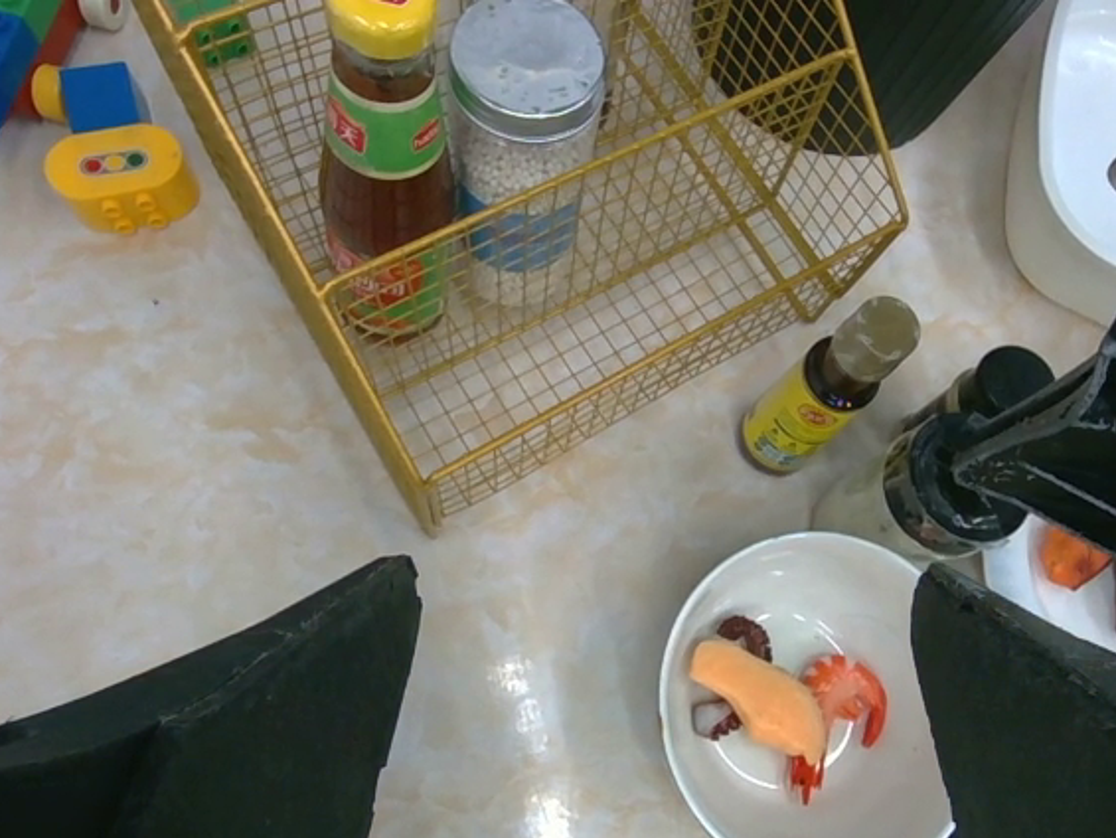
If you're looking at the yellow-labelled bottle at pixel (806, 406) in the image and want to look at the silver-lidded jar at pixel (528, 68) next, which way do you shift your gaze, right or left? left
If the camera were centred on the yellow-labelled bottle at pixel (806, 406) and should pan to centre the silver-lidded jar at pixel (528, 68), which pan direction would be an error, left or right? right
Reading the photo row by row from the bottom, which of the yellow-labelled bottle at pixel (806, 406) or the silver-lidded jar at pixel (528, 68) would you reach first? the yellow-labelled bottle
